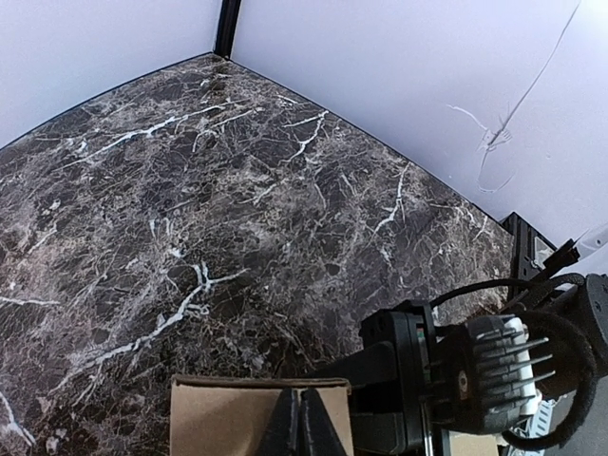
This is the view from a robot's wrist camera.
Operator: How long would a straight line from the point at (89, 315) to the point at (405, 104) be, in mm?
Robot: 593 mm
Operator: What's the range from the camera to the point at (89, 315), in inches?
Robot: 9.9 in
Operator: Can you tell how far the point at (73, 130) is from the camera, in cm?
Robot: 38.3 cm
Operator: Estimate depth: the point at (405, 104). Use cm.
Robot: 56.2 cm
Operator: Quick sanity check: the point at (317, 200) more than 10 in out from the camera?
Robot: yes
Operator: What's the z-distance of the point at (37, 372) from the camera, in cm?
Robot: 20.3 cm
